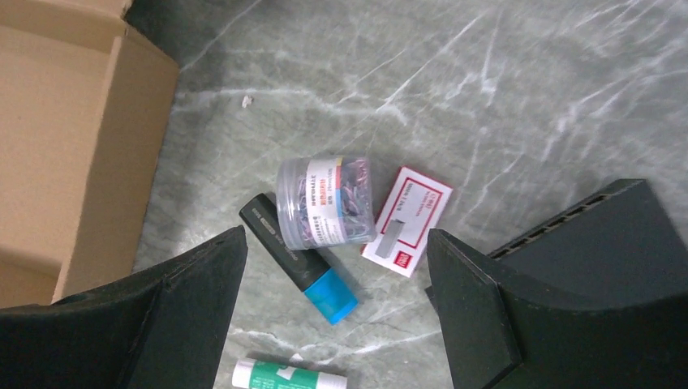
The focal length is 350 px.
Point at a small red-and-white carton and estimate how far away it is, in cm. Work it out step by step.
Position in the image: (419, 194)
Edges: (386, 266), (428, 177)
Size in the image = √((428 − 386)² + (266 − 177)²) = 98 px
True size ≈ 6.8 cm
Depth = focal length × true size ÷ size in the image = 350 × 6.8 ÷ 98 = 24.3 cm
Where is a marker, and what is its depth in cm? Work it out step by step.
Position in the image: (304, 265)
Edges: (248, 202), (347, 314)
Size in the image = √((347 − 248)² + (314 − 202)²) = 149 px
True size ≈ 10.5 cm
Depth = focal length × true size ÷ size in the image = 350 × 10.5 ÷ 149 = 24.7 cm
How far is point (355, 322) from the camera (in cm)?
26.0
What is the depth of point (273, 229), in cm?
24.8
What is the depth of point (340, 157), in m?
0.220
